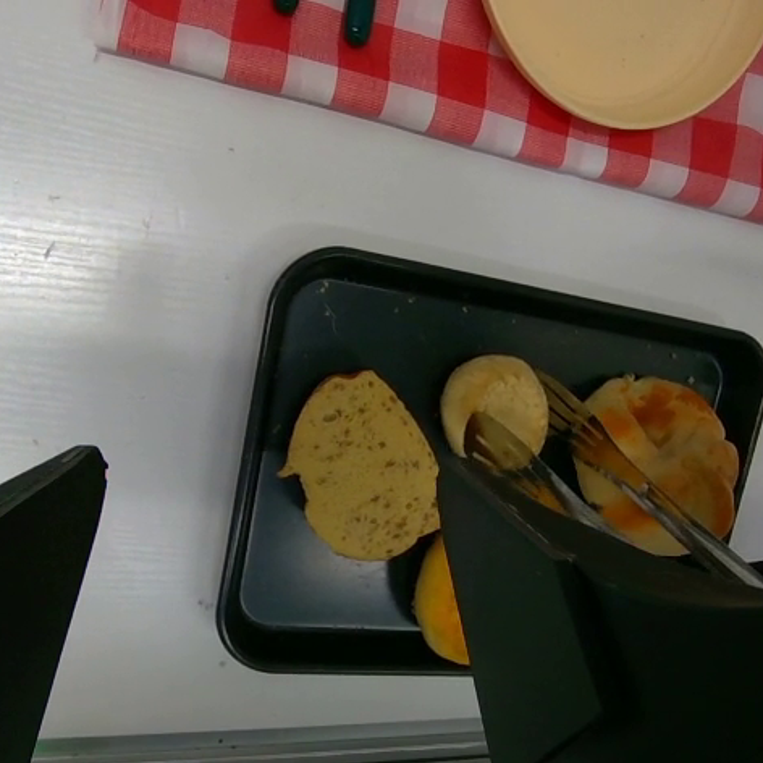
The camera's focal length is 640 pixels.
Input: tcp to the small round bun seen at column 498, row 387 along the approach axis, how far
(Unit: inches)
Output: 5.7 in
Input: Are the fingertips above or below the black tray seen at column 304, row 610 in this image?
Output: above
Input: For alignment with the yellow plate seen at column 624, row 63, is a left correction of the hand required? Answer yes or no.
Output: no
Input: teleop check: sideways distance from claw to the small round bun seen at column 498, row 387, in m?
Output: right: 0.119 m
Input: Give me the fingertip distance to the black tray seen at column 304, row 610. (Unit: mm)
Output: 261 mm
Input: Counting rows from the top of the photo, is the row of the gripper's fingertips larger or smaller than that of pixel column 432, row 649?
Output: smaller
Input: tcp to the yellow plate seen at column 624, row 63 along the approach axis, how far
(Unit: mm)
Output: 299 mm
